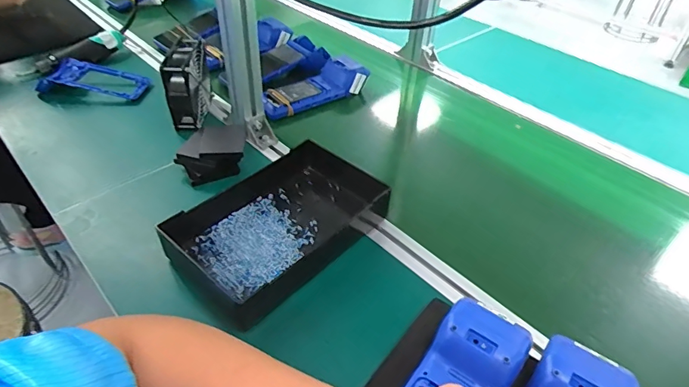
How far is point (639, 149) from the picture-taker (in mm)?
965

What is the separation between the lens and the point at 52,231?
1.296m

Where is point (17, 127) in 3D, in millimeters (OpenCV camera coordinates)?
(-553, -111, 782)

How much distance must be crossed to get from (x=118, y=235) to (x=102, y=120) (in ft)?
1.113

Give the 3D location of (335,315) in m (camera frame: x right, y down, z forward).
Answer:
(-0.011, 0.141, 0.535)

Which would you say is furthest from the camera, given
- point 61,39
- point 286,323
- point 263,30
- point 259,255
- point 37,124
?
point 61,39

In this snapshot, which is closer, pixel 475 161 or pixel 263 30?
pixel 263 30

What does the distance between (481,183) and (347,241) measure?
0.722 meters

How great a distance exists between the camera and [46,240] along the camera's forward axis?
1.326m

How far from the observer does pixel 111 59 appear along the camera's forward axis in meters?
0.948

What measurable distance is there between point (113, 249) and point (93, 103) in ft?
1.192

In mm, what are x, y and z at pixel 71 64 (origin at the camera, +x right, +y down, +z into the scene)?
(-495, -234, 838)

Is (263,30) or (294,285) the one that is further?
(263,30)

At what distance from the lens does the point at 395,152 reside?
1.146 meters

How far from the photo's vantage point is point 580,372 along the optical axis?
0.415 metres

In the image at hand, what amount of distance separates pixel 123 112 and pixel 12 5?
324 millimetres

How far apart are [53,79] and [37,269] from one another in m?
0.753

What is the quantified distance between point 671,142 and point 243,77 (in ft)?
2.808

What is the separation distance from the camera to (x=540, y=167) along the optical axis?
1144 millimetres

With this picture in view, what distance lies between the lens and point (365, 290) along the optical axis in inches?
21.85

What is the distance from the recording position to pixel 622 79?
972mm

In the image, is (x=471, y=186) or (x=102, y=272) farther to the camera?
(x=471, y=186)

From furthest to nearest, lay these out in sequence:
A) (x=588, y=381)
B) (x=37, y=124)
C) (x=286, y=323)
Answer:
(x=37, y=124), (x=286, y=323), (x=588, y=381)
